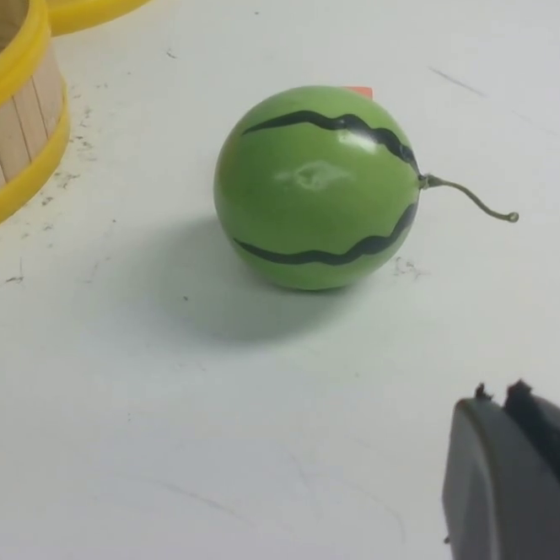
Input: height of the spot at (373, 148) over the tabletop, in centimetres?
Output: 6.8 cm
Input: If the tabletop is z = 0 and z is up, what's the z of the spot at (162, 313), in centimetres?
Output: 0.0 cm
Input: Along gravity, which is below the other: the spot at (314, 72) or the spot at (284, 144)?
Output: the spot at (314, 72)
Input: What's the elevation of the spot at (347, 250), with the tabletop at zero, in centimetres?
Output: 3.9 cm
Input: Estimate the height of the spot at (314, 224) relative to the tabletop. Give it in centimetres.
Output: 5.0 cm
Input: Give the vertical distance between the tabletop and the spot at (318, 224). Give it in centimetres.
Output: 5.0 cm
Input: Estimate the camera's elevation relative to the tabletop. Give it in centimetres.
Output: 21.9 cm
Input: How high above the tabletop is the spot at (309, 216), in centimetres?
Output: 5.3 cm
